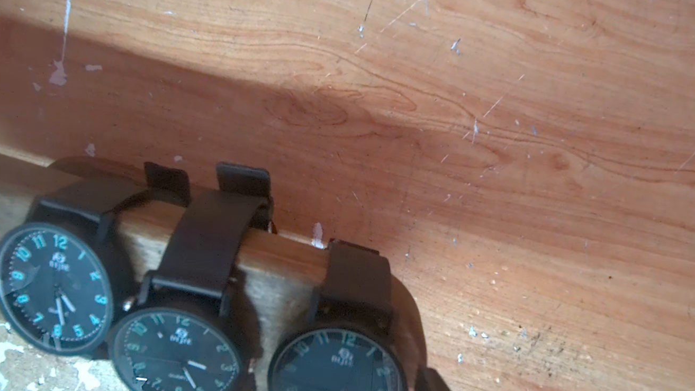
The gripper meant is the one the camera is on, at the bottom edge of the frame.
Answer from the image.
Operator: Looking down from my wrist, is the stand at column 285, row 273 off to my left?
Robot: Yes
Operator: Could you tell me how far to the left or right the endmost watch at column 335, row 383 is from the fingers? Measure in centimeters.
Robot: 0.1 left
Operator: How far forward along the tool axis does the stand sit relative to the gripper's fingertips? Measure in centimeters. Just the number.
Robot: 2.2
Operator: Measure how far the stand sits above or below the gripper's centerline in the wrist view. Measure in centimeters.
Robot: 1.9 up
